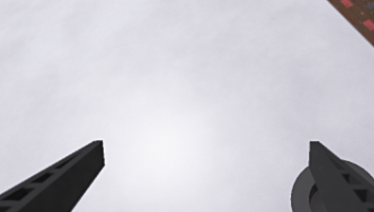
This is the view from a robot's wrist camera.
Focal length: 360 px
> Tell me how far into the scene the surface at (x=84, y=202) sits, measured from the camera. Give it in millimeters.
281 millimeters.
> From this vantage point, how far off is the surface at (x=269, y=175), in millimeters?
245 millimeters.
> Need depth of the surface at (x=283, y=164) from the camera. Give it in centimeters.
24.6 centimeters.
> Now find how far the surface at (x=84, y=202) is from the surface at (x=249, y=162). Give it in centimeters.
12.8 centimeters.
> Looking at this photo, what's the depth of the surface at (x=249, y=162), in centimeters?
25.5 centimeters.
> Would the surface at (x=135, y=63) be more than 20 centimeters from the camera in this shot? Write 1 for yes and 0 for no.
1
